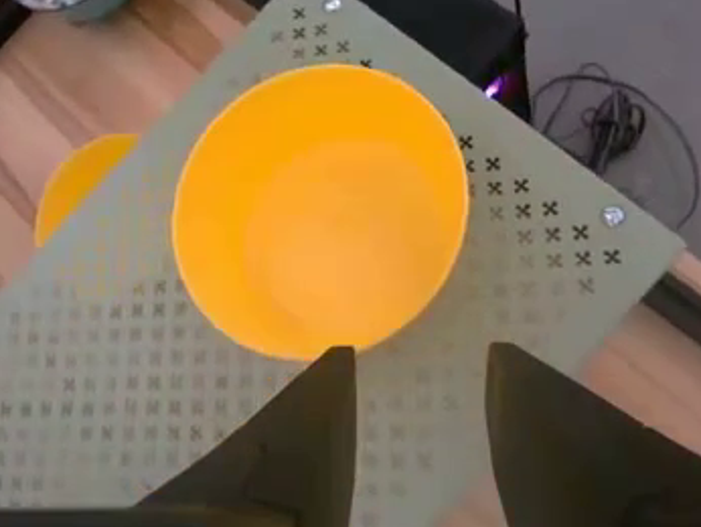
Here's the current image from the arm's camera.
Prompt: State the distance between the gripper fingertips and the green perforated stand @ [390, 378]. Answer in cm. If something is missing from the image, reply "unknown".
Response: 17.2 cm

